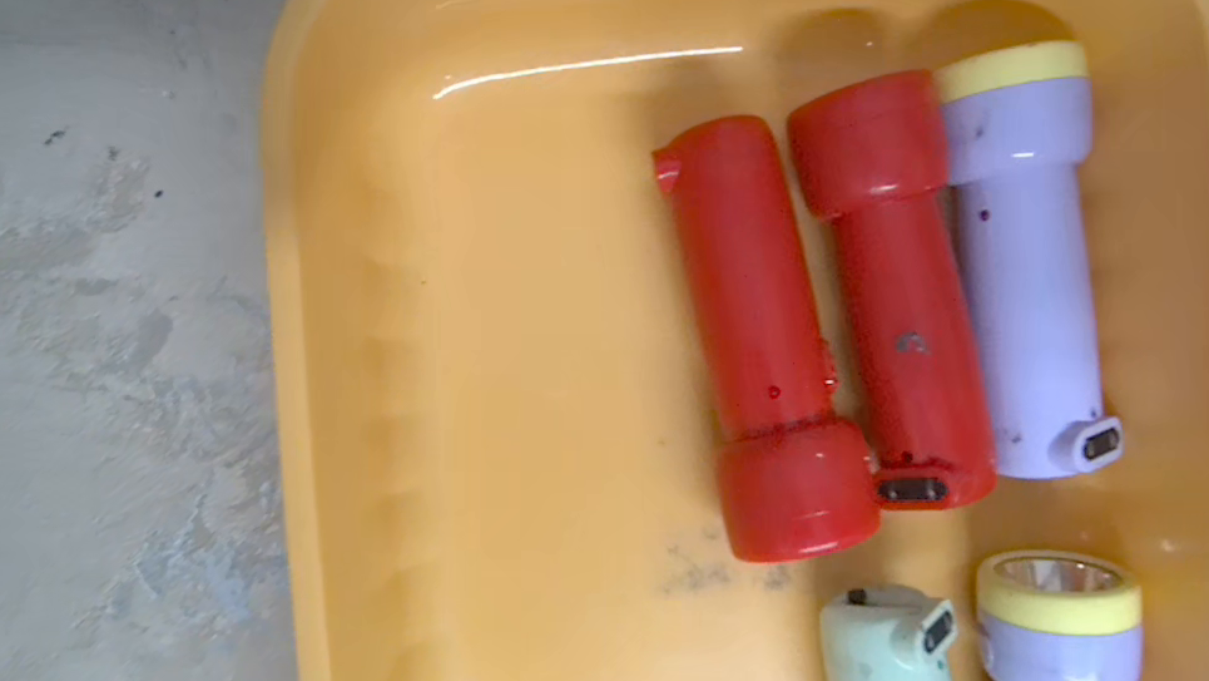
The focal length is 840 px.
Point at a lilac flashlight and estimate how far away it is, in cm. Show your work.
Location: (1011, 94)
Opposite edges: (962, 272), (1087, 255)
Apparent size = √((1087 − 962)² + (272 − 255)²) = 126 px
Actual size ≈ 3.6 cm
Distance from the camera = focal length × actual size / apparent size = 840 × 3.6 / 126 = 24.0 cm
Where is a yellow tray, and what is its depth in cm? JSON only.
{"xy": [544, 644], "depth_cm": 26.9}
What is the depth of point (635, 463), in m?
0.271
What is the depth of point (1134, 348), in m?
0.253
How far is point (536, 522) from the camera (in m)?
0.268
